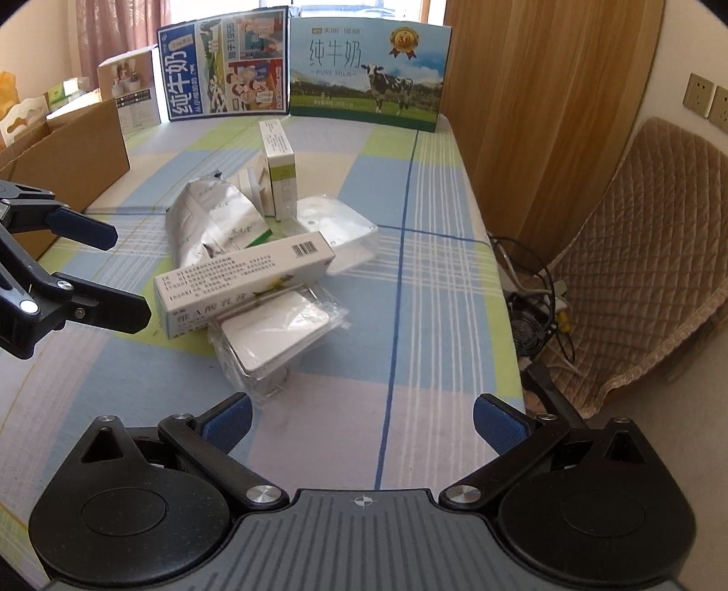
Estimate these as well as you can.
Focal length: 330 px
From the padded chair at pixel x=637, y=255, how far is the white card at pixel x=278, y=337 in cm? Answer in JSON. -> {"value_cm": 68.0}
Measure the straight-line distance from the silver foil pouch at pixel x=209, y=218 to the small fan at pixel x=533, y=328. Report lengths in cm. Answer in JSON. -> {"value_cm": 56.0}
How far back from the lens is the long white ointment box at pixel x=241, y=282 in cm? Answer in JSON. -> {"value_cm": 19.8}
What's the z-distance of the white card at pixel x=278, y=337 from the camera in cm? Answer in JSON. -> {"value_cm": 18.6}
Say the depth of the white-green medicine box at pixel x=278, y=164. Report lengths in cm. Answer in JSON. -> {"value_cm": 28.3}
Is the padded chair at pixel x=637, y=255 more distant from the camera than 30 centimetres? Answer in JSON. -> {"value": true}
